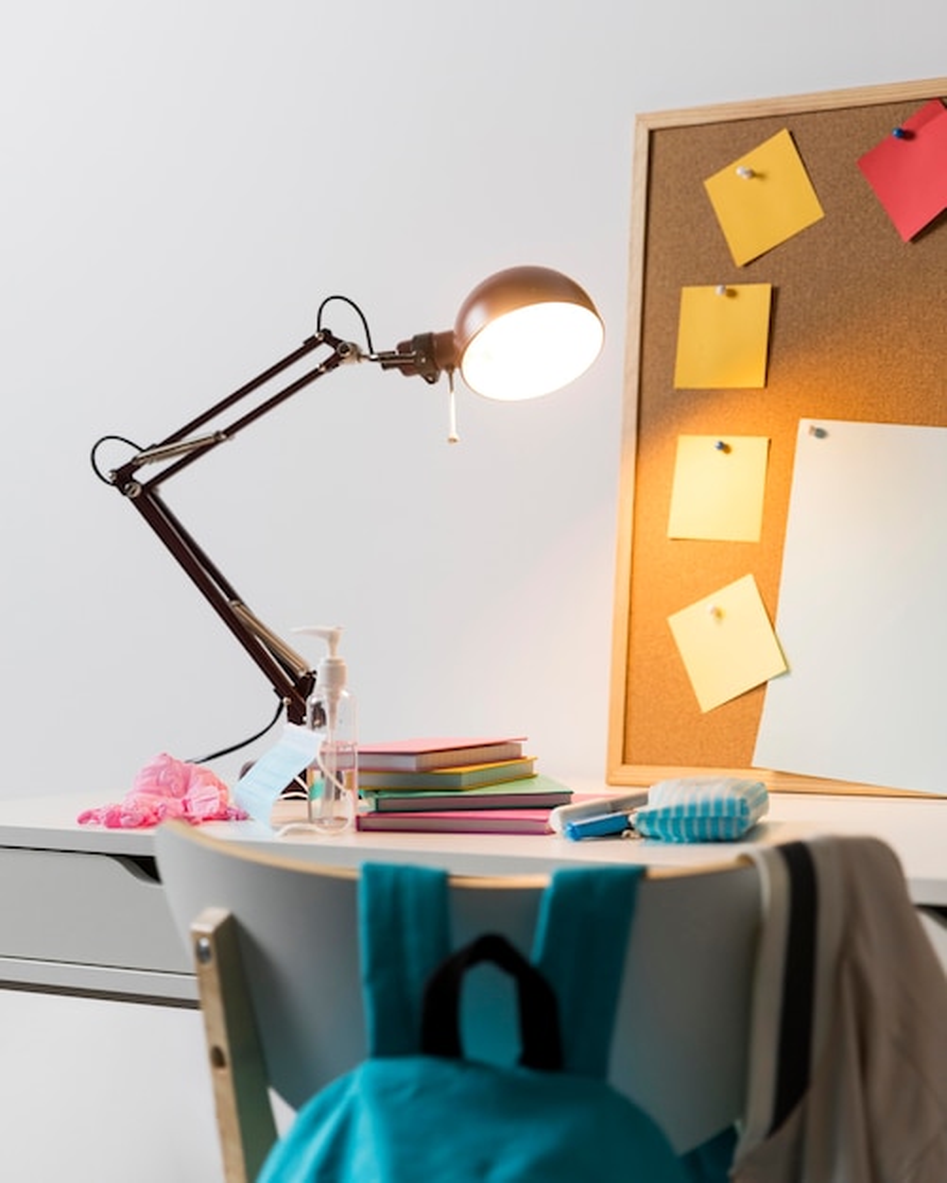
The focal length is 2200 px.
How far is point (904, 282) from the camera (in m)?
1.68
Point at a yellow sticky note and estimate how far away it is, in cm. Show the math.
Location: (726, 643)
Endpoints: (719, 705), (740, 579)
Size in the image = √((740 − 719)² + (705 − 579)²) = 128 px
Physical size ≈ 10.1 cm
Distance from the camera = focal length × physical size ÷ size in the image = 2200 × 10.1 ÷ 128 = 173.6 cm
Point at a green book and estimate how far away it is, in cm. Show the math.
Location: (473, 798)
Endpoints: (365, 804), (571, 792)
Size in the image = √((571 − 365)² + (804 − 792)²) = 206 px
Physical size ≈ 14.0 cm
Distance from the camera = focal length × physical size ÷ size in the image = 2200 × 14.0 ÷ 206 = 149.5 cm
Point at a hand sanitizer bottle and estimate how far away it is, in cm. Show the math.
Location: (331, 741)
Endpoints: (327, 626), (333, 834)
Size in the image = √((333 − 327)² + (834 − 626)²) = 208 px
Physical size ≈ 14.5 cm
Distance from the camera = focal length × physical size ÷ size in the image = 2200 × 14.5 ÷ 208 = 153.4 cm
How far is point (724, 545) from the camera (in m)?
1.73
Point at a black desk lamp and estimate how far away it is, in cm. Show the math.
Location: (479, 346)
Endpoints: (176, 558), (573, 282)
Size in the image = √((573 − 176)² + (558 − 282)²) = 484 px
Physical size ≈ 37.0 cm
Distance from the camera = focal length × physical size ÷ size in the image = 2200 × 37.0 ÷ 484 = 168.2 cm
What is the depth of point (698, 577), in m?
1.74
